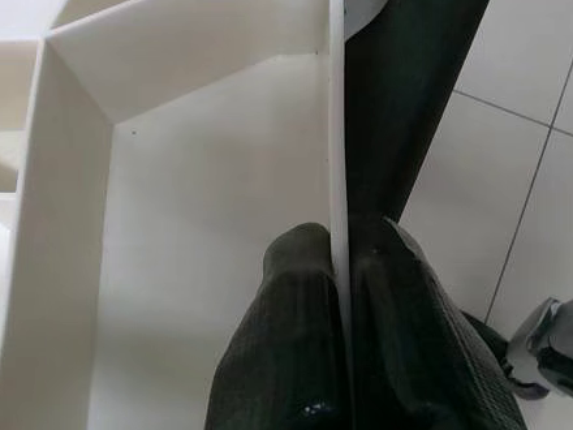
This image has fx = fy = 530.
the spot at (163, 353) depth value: 13.5 centimetres
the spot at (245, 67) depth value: 16.1 centimetres
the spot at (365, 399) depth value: 6.6 centimetres
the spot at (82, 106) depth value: 15.5 centimetres
